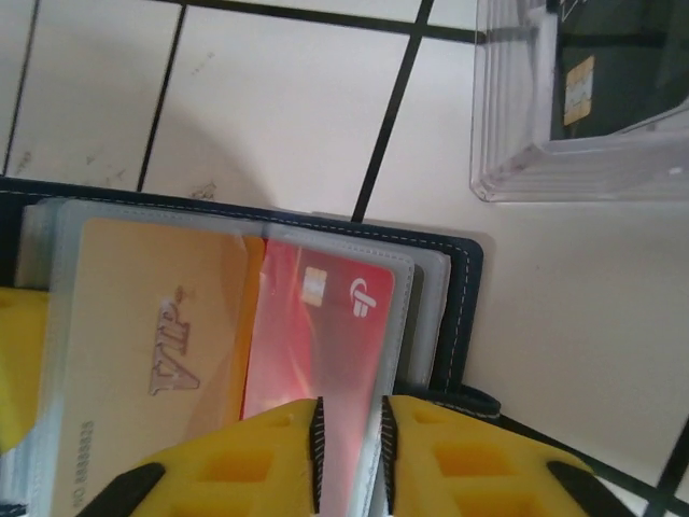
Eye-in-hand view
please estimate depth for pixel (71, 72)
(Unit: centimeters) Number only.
20
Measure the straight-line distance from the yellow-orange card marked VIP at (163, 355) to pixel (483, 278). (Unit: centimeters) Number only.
10
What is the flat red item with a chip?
It is a red chip card, like a bank card, in a clear sleeve.
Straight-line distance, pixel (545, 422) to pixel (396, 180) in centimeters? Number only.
8
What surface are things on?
White tiles with dark grout lines
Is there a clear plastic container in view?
Yes, a clear plastic container is at the top right.
